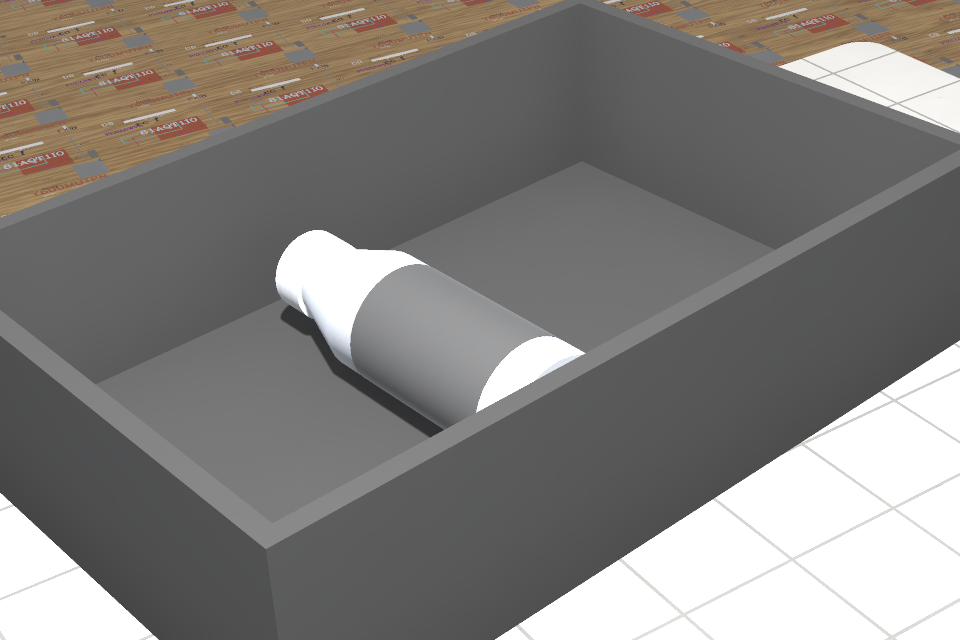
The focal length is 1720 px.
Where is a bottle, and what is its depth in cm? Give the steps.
Pixel: (415, 327)
Endpoints: (385, 390), (448, 277)
Apparent span = √((448 - 385)² + (390 - 277)²) = 129 px
Real span ≈ 4.3 cm
Distance = focal length · real span / apparent span = 1720 · 4.3 / 129 = 57.3 cm
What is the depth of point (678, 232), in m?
0.68
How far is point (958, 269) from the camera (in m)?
0.59
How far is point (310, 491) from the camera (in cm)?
55.3
